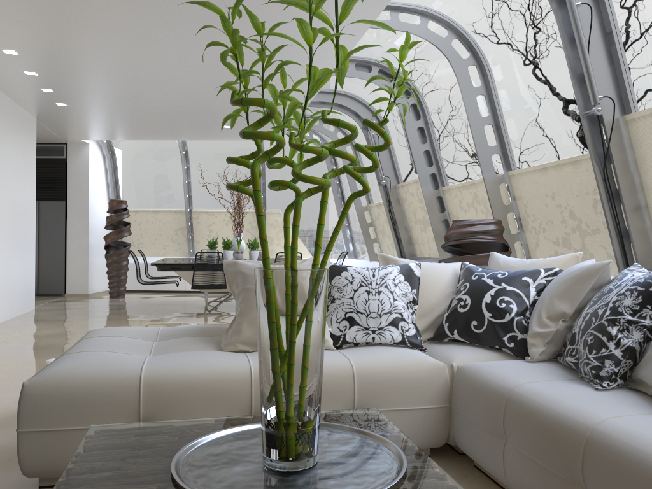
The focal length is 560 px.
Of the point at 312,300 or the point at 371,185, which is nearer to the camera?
the point at 312,300

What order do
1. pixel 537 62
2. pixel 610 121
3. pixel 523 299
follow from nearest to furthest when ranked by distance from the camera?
pixel 523 299 → pixel 610 121 → pixel 537 62

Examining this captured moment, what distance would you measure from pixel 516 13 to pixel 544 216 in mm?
1782

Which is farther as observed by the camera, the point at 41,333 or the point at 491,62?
the point at 41,333

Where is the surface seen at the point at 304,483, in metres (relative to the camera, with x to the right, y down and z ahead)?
(-0.05, 0.58, 1.37)

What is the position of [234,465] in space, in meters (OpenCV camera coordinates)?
(-0.24, 0.58, 1.48)

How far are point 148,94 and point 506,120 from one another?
14.5 feet

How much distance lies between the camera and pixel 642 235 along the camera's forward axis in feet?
13.1

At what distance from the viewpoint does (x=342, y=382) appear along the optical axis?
2.51m

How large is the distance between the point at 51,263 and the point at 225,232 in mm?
3374

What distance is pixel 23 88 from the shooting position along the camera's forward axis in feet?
22.7

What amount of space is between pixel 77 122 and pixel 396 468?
8788 mm

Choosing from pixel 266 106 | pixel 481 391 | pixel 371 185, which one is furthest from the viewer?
pixel 371 185

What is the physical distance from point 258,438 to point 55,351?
4.24 meters

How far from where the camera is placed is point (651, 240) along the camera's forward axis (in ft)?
13.1

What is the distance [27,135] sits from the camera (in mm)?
8164

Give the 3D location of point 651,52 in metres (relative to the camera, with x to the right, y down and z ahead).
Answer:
(2.11, -1.24, 3.65)

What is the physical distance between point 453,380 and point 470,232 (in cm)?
215

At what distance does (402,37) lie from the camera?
603cm

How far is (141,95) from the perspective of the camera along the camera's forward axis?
7.22 metres

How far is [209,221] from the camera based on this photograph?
11.9 metres

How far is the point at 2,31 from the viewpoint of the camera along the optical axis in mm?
5066

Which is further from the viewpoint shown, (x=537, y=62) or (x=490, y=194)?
(x=490, y=194)
